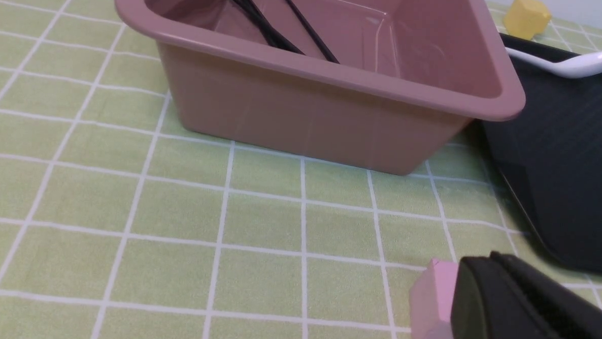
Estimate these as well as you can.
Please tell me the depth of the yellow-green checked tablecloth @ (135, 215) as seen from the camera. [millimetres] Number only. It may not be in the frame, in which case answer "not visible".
249
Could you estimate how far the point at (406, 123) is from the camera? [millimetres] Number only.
265
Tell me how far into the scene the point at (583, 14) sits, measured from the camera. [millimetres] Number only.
608
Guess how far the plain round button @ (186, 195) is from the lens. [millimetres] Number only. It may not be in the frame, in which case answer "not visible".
not visible
